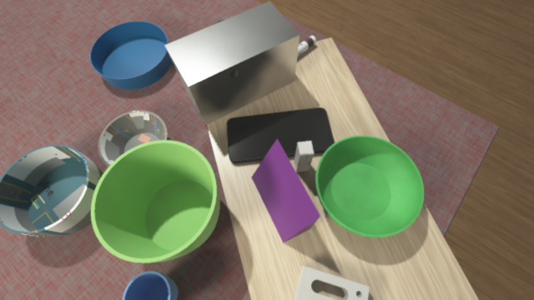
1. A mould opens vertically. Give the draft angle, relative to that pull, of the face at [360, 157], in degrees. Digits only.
53
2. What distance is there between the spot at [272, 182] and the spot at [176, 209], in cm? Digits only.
13
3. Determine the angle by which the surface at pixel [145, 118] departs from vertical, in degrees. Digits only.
28
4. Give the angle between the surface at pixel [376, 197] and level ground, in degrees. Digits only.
0
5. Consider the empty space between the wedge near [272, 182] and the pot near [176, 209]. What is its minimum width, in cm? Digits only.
5
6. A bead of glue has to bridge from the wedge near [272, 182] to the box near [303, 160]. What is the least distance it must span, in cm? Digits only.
2
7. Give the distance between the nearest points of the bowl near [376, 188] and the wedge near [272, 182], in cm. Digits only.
2
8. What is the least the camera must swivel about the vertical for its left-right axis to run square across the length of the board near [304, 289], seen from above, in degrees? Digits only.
71
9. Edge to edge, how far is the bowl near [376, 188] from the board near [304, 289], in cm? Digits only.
5
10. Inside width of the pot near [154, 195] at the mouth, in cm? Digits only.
11
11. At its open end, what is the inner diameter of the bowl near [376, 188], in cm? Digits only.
12
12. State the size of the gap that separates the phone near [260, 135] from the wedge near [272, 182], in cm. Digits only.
1
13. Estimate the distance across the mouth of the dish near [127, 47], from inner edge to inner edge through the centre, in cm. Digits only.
12
